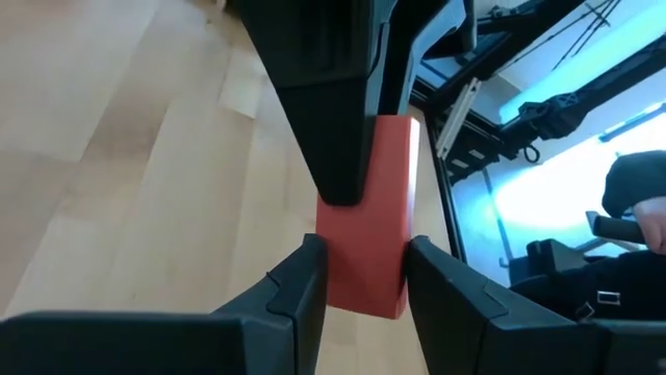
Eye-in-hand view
<question>Please tell me the depth of point x=512, y=42 as seen from the camera.</question>
<answer>Around 22.3 inches</answer>
<question>Quick one: depth of point x=239, y=91?</question>
<answer>Around 16.6 inches</answer>
<question>Distance between point x=167, y=60 and point x=359, y=52 please</question>
<answer>Around 14.4 inches</answer>
